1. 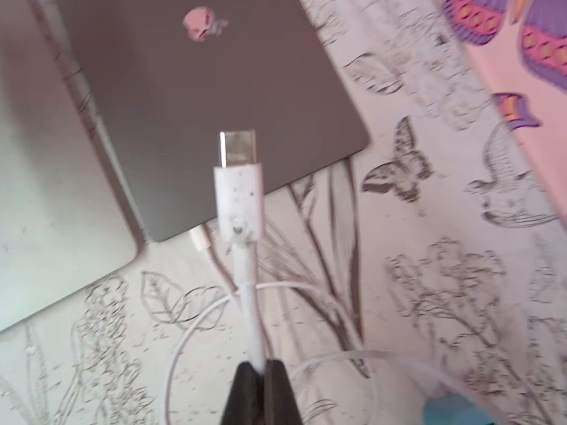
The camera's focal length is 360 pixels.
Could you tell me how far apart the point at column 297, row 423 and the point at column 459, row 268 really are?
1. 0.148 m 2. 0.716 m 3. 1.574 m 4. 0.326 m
4

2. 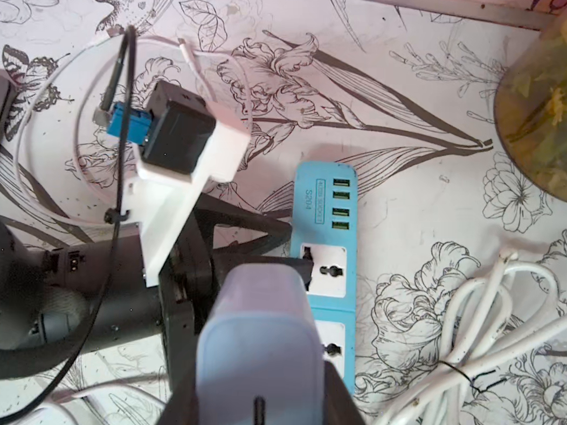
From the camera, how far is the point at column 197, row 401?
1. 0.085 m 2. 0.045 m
1

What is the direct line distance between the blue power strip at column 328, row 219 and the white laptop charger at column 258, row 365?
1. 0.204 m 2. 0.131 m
1

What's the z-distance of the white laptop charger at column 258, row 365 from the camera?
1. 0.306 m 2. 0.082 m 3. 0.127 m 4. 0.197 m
2

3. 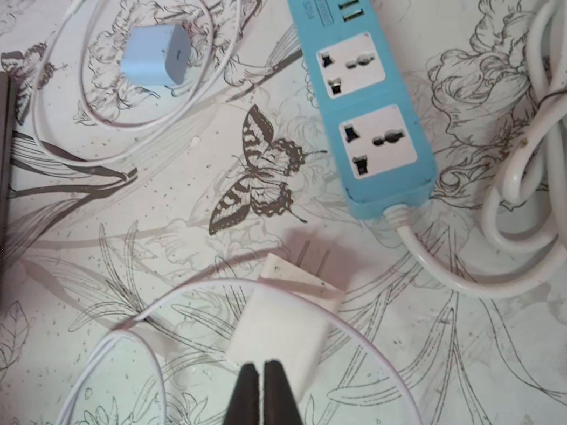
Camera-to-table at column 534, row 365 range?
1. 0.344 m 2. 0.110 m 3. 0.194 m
3

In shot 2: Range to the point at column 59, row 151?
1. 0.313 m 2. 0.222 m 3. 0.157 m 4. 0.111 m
1

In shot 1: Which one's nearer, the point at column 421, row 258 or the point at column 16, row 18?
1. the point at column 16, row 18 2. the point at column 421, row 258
1

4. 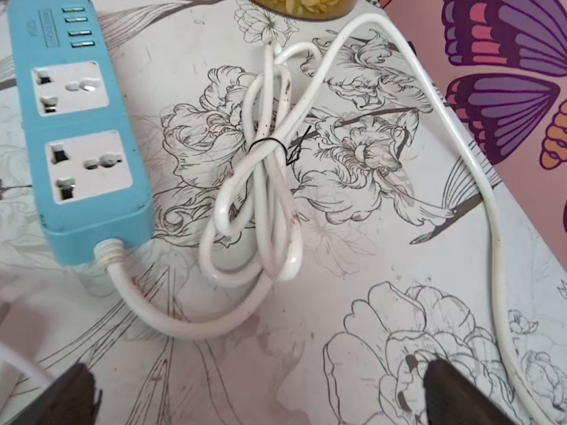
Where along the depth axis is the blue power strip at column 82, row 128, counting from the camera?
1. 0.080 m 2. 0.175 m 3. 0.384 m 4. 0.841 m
2

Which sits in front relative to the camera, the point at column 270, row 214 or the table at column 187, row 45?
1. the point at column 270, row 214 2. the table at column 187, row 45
1

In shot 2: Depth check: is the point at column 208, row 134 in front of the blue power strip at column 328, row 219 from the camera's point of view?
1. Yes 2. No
1

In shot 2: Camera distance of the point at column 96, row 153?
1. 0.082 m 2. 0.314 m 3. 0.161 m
2

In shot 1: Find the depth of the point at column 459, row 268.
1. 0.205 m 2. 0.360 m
2

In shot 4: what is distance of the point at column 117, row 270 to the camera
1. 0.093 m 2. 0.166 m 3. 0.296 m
2

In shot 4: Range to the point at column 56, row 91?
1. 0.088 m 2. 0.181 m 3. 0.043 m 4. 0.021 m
2

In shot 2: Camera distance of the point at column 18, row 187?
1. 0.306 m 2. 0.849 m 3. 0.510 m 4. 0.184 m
1

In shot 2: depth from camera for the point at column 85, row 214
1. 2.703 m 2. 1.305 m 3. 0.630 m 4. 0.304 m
4

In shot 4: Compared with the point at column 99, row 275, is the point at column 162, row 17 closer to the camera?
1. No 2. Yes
1

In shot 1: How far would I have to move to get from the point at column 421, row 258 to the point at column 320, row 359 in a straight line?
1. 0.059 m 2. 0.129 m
2

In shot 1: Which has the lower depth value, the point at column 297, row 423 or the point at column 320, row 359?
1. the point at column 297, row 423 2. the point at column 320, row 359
1

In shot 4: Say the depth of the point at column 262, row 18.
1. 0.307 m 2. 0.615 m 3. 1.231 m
1

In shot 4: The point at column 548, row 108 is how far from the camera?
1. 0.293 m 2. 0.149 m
1

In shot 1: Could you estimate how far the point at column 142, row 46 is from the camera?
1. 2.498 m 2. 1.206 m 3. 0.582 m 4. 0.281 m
4

